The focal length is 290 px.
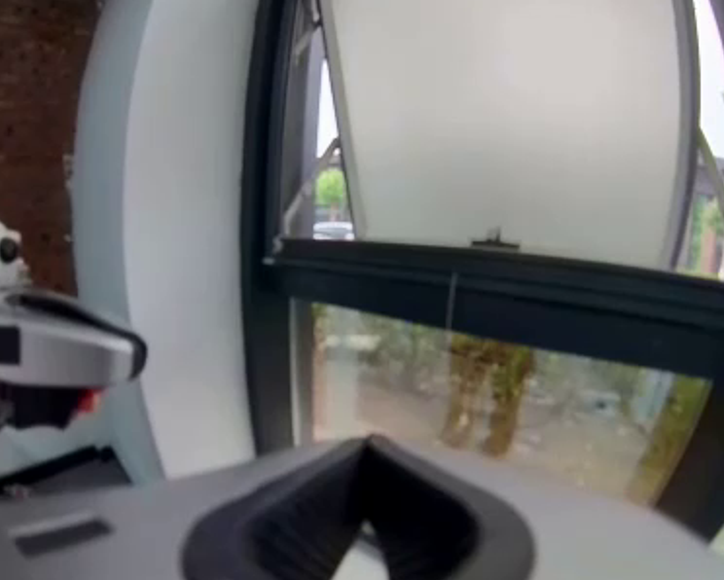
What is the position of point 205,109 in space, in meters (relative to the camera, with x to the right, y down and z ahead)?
(-0.314, -0.362, 0.493)

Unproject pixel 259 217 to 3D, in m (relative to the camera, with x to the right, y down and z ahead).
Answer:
(-0.223, -0.160, 0.609)

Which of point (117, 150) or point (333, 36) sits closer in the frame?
point (117, 150)

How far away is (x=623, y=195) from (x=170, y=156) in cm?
89.1

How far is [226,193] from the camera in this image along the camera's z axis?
577 millimetres

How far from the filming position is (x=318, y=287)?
56.4cm

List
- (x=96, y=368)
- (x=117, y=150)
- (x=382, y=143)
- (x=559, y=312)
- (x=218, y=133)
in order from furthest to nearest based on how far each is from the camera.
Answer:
(x=382, y=143)
(x=218, y=133)
(x=117, y=150)
(x=559, y=312)
(x=96, y=368)

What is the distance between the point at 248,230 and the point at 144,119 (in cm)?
29.7

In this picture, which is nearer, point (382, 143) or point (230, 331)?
point (230, 331)

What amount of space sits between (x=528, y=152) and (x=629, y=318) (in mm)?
415

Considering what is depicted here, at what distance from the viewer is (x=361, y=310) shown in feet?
1.710

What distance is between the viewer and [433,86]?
0.587m

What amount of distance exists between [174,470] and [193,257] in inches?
18.72

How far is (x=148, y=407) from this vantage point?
1.568ft

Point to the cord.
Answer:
(450,310)

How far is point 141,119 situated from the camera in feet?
1.295

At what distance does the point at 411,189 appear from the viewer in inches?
28.73

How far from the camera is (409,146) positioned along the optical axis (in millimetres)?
682
